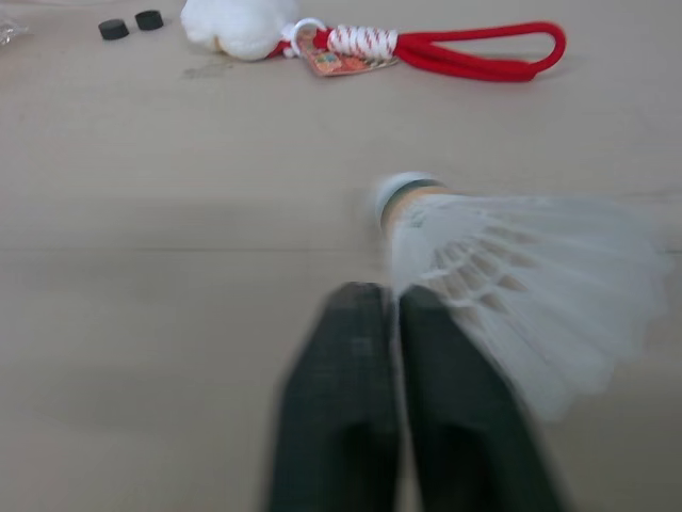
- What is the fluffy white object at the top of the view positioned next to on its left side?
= Two small black cylindrical pieces
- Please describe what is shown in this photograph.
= A dark two-fingered gripper is at a white shuttlecock on a pale surface, with a red cord loop attached to a fluffy white object and two small black cylindrical pieces further back.
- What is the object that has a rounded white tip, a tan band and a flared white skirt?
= It is a shuttlecock.
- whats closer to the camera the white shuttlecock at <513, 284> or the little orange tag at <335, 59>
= white shuttlecock
